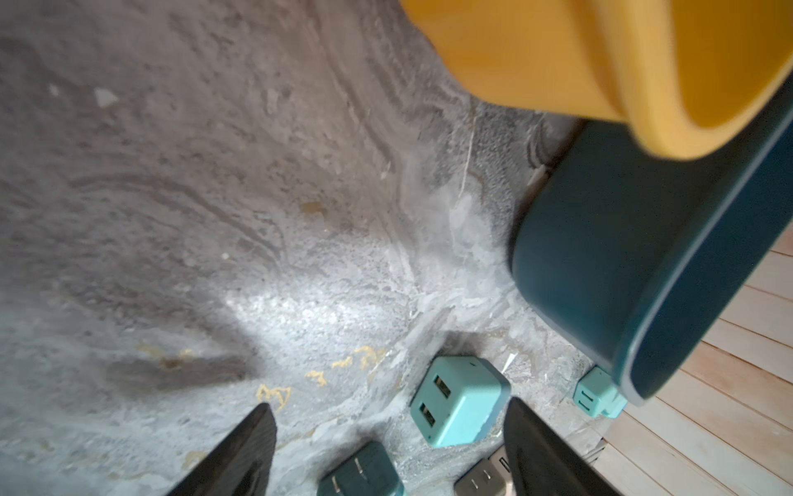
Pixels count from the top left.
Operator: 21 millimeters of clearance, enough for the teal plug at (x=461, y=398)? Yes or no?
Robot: no
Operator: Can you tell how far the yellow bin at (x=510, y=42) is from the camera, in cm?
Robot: 5.7 centimeters
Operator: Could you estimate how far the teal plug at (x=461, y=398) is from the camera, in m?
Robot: 0.140 meters
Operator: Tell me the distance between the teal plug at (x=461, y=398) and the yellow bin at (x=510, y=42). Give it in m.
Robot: 0.138 meters
